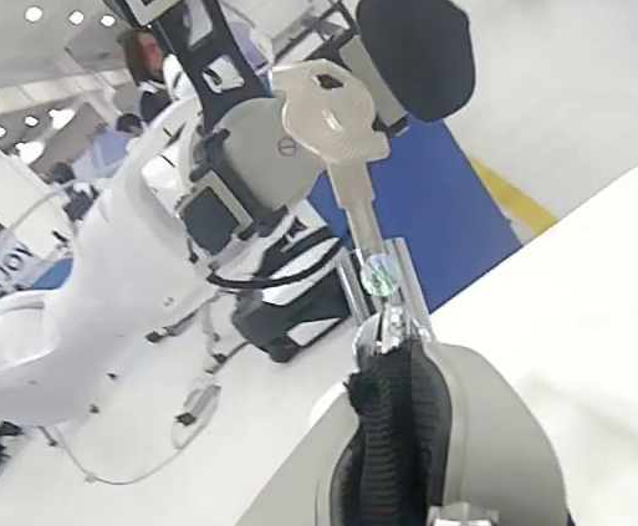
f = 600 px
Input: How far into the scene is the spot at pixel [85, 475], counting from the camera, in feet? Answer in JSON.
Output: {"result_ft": 11.1}
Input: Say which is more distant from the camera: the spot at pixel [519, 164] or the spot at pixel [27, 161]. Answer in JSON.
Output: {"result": "spot at pixel [27, 161]"}
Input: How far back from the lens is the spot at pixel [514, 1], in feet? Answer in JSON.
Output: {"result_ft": 18.4}
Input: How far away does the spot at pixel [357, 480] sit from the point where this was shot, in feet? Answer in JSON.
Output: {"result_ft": 0.3}
